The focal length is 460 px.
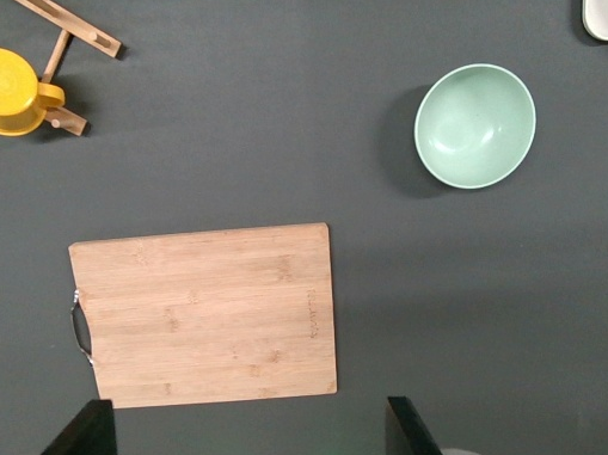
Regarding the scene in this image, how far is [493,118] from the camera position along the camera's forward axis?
22.17 inches

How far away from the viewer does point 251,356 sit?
0.615m

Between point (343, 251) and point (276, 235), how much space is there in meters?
0.091

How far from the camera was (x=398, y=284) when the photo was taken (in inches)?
24.34

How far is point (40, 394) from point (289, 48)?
1.890ft

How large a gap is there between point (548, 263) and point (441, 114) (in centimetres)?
25.0

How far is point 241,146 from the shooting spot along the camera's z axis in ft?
1.875

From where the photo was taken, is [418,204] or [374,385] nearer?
[418,204]

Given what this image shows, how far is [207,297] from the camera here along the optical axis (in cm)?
59.5

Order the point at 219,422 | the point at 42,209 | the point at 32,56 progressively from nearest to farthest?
the point at 32,56 → the point at 42,209 → the point at 219,422

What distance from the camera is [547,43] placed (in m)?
0.568

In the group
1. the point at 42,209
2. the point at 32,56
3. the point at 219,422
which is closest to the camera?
the point at 32,56

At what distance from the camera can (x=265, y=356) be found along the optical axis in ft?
2.021

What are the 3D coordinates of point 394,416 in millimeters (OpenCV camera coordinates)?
(27, 56, 135)

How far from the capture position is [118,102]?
1.813 ft

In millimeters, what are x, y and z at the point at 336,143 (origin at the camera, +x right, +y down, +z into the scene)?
(39, -102, 577)

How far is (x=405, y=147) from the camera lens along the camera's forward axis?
1.912ft

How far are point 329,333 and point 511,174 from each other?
0.308 meters

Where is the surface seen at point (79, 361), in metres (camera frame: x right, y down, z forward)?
(-0.312, 0.185, 0.616)

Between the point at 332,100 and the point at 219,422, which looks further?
the point at 219,422

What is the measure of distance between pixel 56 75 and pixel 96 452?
534 millimetres

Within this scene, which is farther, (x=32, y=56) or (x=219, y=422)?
(x=219, y=422)

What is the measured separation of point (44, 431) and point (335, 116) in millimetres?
601
